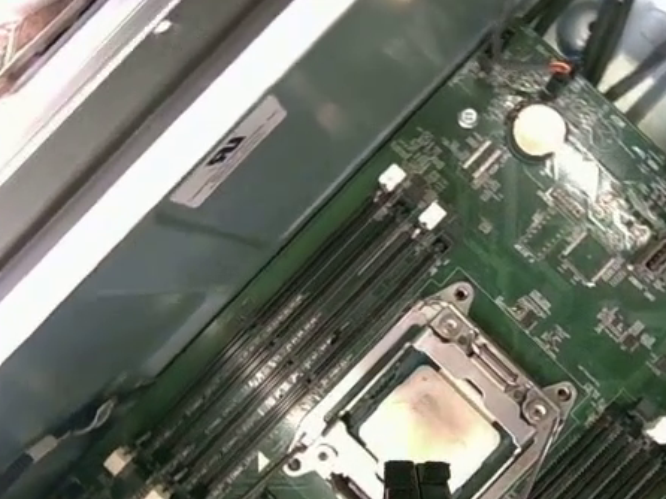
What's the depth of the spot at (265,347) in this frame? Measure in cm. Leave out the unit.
23.6
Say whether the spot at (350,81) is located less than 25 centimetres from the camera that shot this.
yes
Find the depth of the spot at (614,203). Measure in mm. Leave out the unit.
225
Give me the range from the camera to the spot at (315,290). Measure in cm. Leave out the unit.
23.5
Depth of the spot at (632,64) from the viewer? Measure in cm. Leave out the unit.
24.3
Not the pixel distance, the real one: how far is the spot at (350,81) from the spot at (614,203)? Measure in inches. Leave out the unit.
5.2
